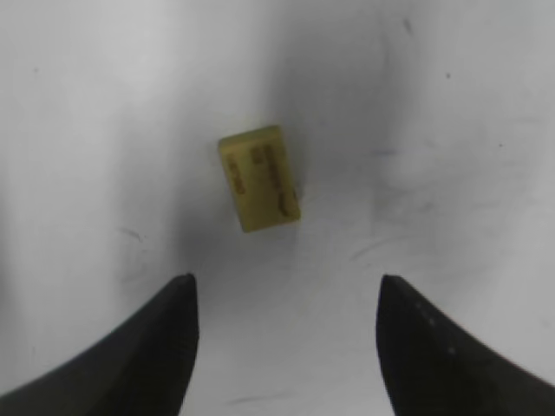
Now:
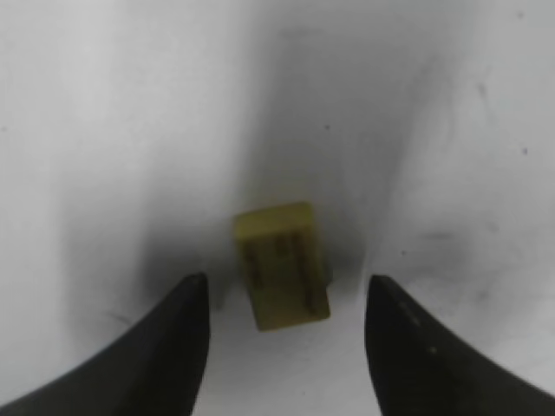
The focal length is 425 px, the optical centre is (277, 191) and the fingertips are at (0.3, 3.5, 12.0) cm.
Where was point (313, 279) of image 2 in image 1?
[284, 184]
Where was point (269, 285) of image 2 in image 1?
[248, 190]
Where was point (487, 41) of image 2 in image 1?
out of view
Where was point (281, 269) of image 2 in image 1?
[257, 174]
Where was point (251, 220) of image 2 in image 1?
[232, 139]
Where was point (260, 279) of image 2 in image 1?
[241, 185]
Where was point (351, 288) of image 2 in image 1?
[316, 194]
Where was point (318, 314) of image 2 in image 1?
[290, 215]
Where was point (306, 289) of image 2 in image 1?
[279, 193]
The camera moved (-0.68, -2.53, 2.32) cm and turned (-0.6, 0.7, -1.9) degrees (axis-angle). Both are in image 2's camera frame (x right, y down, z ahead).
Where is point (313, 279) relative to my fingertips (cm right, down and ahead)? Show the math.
Same point in image 1: (284, 184)
Lens distortion: small
With the camera's turn undone = (284, 184) rotated by (0.6, -0.7, 1.9) degrees = (279, 180)
Parallax in y = 180 - 279 = -99 px
Pixels from centre = 180 - 191 = -11 px
Depth = (focal length · move down - pixels from centre · move ahead) / parallax = (425 · (-2.53) - (-11) · 2.32) / (-99) = (-1075.25 - (-25.52)) / (-99) = -1049.73 / (-99) = 10.6 cm
Right of the camera = (x - centre x) · depth / focal length = (313 - 277) · 10.6 / 425 = 0.9 cm
Down from the camera = (y - centre y) · depth / focal length = (279 - 191) · 10.6 / 425 = 2.2 cm
From the fingertips = (right, down, depth) - fingertips = (0.9, 2.2, 10.6) - (0.3, 3.5, 12.0) = (0.6, -1.3, -1.4) cm
Between the fingers? maybe
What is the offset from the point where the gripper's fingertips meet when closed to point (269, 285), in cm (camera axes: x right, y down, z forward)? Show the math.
Same point in image 1: (248, 190)
Lens distortion: small
With the camera's turn undone = (248, 190) rotated by (0.6, -0.7, 1.9) degrees = (243, 184)
Parallax in y = 184 - 285 = -101 px
Pixels from centre = 184 - 191 = -7 px
Depth = (focal length · move down - pixels from centre · move ahead) / parallax = (425 · (-2.53) - (-7) · 2.32) / (-101) = (-1075.25 - (-16.24)) / (-101) = -1059.01 / (-101) = 10.5 cm
Right of the camera = (x - centre x) · depth / focal length = (269 - 277) · 10.5 / 425 = -0.2 cm
Down from the camera = (y - centre y) · depth / focal length = (285 - 191) · 10.5 / 425 = 2.3 cm
From the fingertips = (right, down, depth) - fingertips = (-0.2, 2.3, 10.5) - (0.3, 3.5, 12.0) = (-0.5, -1.2, -1.5) cm
Between the fingers? maybe
